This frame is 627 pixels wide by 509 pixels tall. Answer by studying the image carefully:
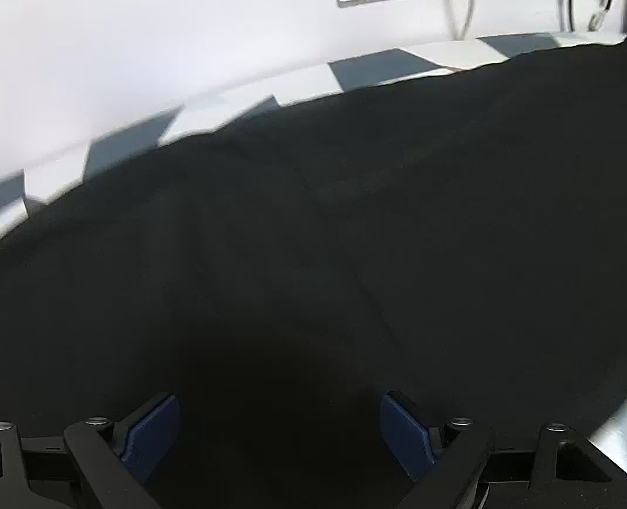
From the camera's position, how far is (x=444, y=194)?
260 mm

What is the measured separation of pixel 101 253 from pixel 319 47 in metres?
0.301

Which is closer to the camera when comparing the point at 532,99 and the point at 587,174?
the point at 587,174

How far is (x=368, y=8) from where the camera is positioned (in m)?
0.403

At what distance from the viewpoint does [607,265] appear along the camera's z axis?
210 mm

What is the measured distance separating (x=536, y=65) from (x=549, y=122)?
0.106 metres

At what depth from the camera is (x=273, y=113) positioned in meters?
0.349

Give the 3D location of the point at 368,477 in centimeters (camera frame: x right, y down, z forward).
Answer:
(2.4, 9.1, 16.3)

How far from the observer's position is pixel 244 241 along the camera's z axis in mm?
256

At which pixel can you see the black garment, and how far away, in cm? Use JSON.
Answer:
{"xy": [359, 239], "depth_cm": 24.6}

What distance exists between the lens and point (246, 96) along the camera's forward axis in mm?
400

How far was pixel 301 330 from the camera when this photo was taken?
8.43 inches

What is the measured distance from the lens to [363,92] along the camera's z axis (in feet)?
1.133

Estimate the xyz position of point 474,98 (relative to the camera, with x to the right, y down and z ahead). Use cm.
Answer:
(13.0, -12.7, 32.0)

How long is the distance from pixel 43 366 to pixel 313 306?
161mm

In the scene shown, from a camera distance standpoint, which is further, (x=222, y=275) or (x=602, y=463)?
(x=222, y=275)

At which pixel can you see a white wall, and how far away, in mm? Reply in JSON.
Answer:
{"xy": [66, 4], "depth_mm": 321}

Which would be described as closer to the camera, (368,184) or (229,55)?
(368,184)

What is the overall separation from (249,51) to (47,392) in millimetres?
359

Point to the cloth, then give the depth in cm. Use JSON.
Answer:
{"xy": [515, 238], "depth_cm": 23.1}
